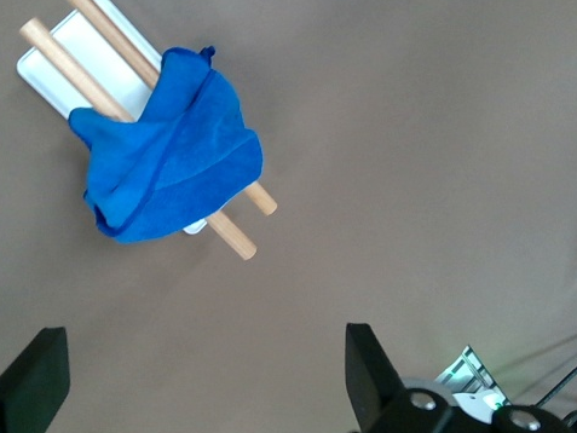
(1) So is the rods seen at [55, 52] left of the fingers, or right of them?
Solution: left
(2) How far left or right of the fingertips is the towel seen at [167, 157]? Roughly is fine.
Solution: left by 39 millimetres
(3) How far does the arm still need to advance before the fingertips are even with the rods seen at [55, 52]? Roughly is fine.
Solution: 159 millimetres
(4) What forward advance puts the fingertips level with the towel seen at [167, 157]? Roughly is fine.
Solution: 167 millimetres
